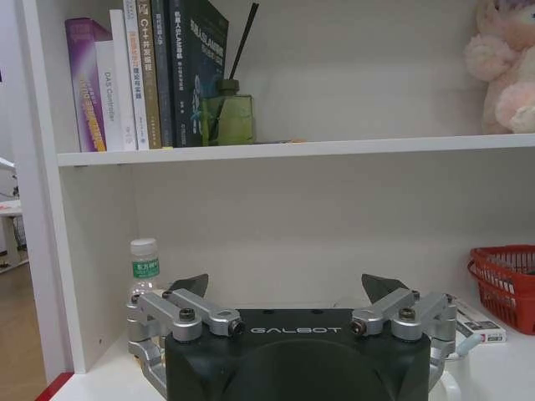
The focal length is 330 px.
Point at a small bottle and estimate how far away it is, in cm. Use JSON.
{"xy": [145, 265], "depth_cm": 51.9}
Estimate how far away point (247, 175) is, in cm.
70.8
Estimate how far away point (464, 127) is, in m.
0.68
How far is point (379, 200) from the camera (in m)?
0.71
